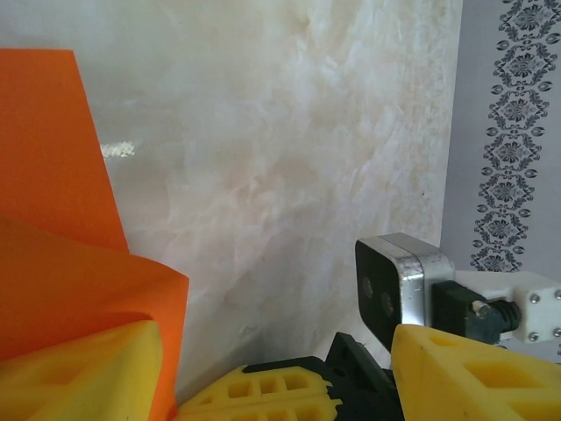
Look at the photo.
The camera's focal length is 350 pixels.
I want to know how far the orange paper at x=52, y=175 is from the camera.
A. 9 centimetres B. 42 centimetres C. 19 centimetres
A.
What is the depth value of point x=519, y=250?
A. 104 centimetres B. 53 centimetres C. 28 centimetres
B.
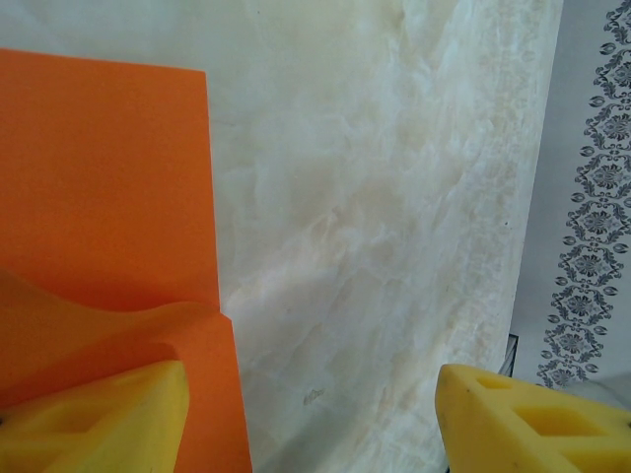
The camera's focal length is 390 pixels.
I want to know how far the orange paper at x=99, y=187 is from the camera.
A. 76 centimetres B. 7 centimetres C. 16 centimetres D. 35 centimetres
B.
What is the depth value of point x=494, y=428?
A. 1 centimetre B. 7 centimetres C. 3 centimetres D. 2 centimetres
B.
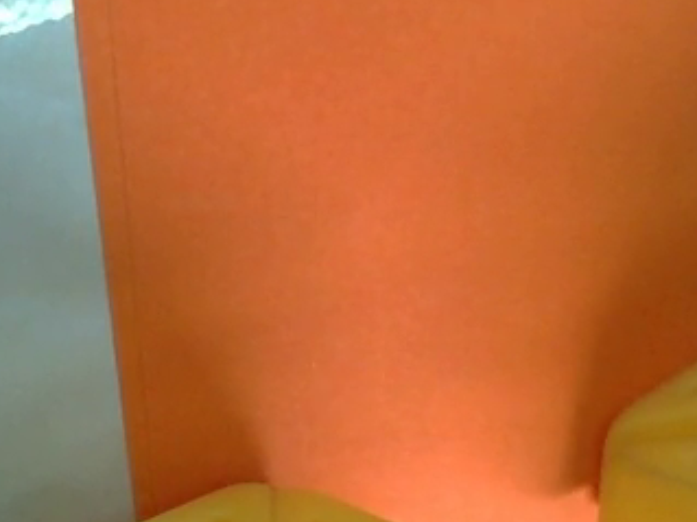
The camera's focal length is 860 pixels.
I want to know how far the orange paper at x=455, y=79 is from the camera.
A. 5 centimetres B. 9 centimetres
B.
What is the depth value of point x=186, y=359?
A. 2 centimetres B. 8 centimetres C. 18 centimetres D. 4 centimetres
B.
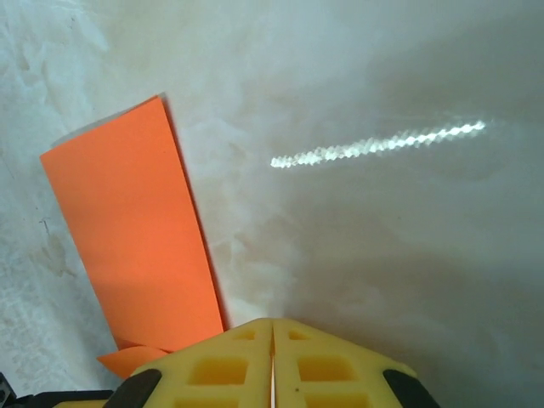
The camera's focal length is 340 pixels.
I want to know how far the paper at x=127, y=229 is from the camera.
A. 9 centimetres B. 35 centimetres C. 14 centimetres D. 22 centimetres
C.
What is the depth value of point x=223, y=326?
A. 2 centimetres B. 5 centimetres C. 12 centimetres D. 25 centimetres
C.
